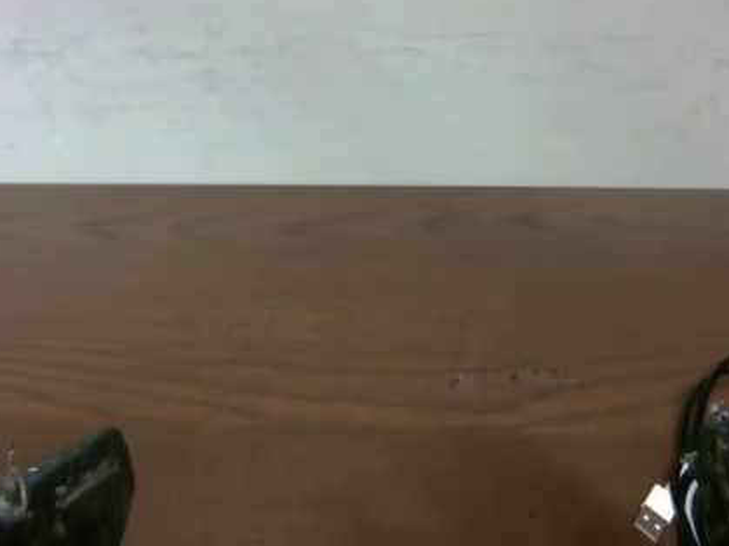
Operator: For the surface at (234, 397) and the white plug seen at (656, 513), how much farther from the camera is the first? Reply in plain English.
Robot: Behind the white plug seen at (656, 513), at a greater camera distance, sits the surface at (234, 397), by 83 mm.
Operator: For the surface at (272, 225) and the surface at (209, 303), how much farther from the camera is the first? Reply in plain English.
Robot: Behind the surface at (209, 303), at a greater camera distance, sits the surface at (272, 225), by 108 mm.
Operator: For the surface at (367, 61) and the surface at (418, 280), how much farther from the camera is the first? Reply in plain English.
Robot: Behind the surface at (418, 280), at a greater camera distance, sits the surface at (367, 61), by 97 mm.
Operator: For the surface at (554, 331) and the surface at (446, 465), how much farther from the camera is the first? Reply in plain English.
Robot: Behind the surface at (446, 465), at a greater camera distance, sits the surface at (554, 331), by 91 mm.
